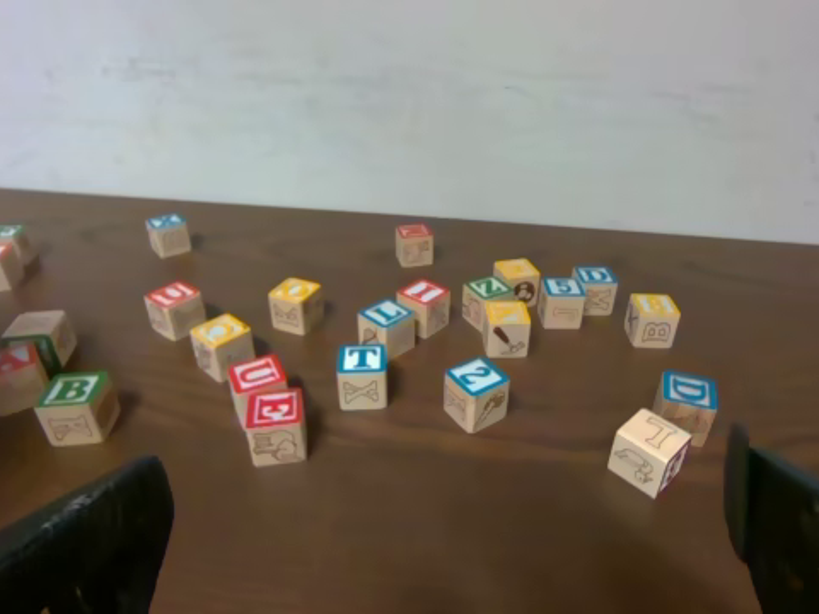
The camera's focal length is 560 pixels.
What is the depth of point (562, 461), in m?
0.323
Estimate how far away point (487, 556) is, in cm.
27.0
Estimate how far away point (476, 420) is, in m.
0.336
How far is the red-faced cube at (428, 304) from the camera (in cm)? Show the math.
Physical size ≈ 4.1 cm
Edge pixels: (415, 281), (441, 327)
Size in pixels = √((441 − 415)² + (327 − 281)²) = 53 px
Depth = focal length × physical size / size in pixels = 560 × 4.1 / 53 = 43.3 cm
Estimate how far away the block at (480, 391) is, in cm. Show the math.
Physical size ≈ 4.4 cm
Edge pixels: (444, 408), (506, 380)
Size in pixels = √((506 − 444)² + (408 − 380)²) = 68 px
Depth = focal length × physical size / size in pixels = 560 × 4.4 / 68 = 36.2 cm
